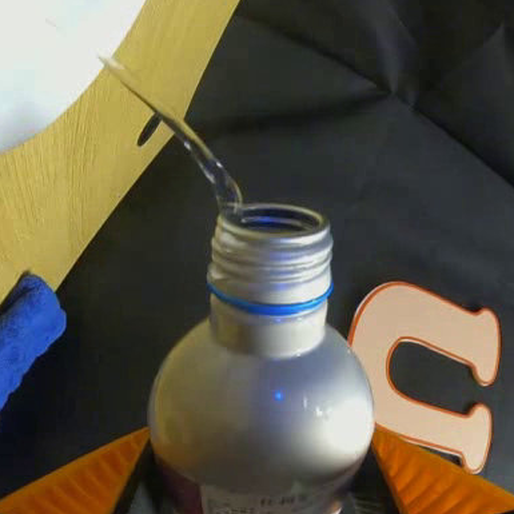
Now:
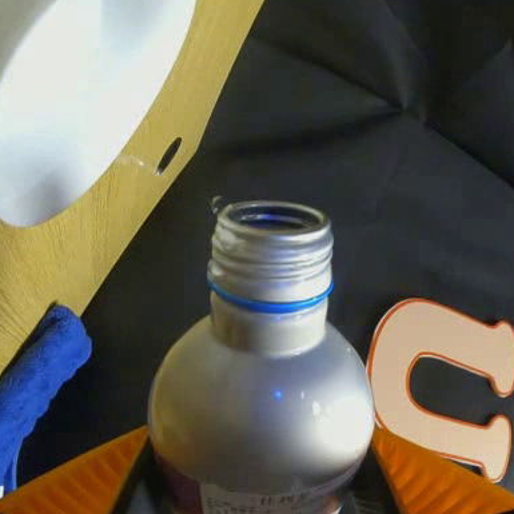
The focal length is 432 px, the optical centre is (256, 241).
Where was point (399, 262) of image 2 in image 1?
[383, 245]
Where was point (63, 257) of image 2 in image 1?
[36, 224]
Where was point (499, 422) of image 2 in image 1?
[480, 411]
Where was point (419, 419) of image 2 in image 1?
[400, 406]
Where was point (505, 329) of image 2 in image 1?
[487, 316]
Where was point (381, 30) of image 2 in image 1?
[371, 12]
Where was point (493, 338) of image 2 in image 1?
[475, 326]
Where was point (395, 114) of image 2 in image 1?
[383, 97]
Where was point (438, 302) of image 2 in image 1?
[420, 286]
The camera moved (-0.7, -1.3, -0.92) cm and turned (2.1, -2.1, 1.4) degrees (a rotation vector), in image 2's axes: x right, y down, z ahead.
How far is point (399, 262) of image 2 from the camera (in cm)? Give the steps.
Same point in image 1: (383, 245)
Lens distortion: too large to triangulate
Estimated depth ~ 66.5 cm
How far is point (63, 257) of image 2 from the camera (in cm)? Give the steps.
Same point in image 1: (36, 224)
Lens distortion: too large to triangulate
Estimated depth ~ 33.7 cm
